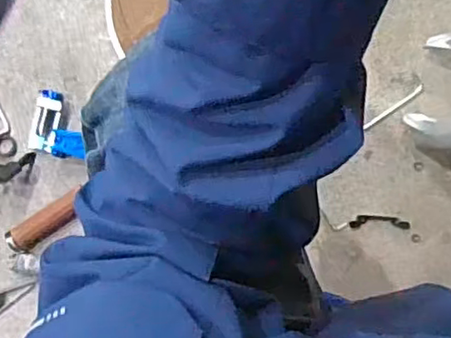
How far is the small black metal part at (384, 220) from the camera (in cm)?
92.5
